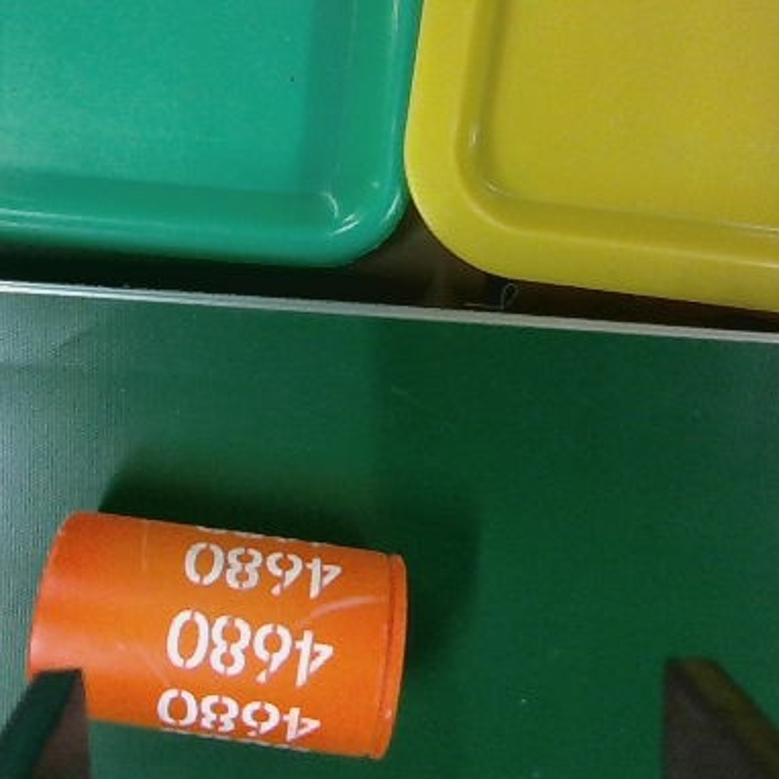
Does the part of the yellow tray at (682, 86) lie within pixel columns width / 2 to width? Format: JSON
Answer:
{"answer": "yes"}
To slip past the orange cylinder at (209, 633) without contact, should the gripper travel along the right or left part of the frame? Format: JSON
Answer:
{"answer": "right"}
